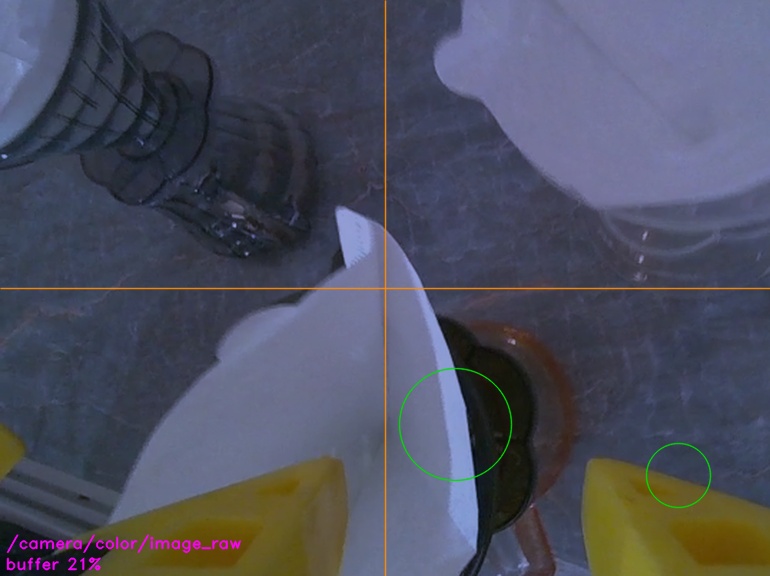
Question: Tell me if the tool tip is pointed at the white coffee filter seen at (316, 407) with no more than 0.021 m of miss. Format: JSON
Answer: {"result": false}

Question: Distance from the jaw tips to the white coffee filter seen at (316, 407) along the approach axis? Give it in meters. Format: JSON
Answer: {"result_m": 0.050}

